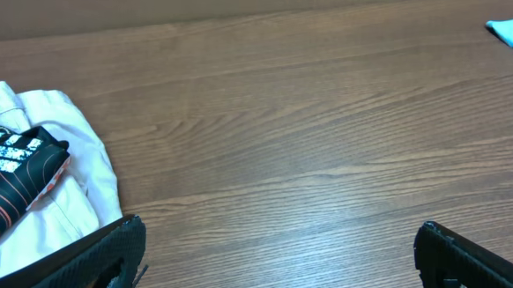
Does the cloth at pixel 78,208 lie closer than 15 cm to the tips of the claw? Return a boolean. False
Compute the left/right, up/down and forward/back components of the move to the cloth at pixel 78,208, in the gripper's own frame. 21.6 cm left; 13.5 cm down; 16.3 cm forward
